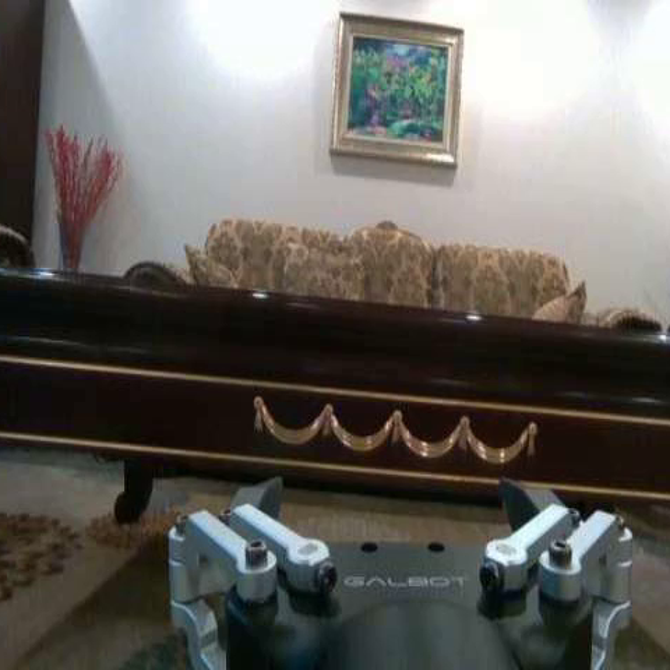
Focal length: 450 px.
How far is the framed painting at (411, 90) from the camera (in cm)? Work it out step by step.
Real span ≈ 78.9 cm
Edges: (333, 82), (459, 96)
Span in the image = √((459 - 333)² + (96 - 82)²) = 127 px
Distance from the camera = focal length · real span / span in the image = 450 · 78.9 / 127 = 279.6 cm
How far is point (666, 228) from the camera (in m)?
2.841
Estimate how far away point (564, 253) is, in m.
2.817
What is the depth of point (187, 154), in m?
2.774
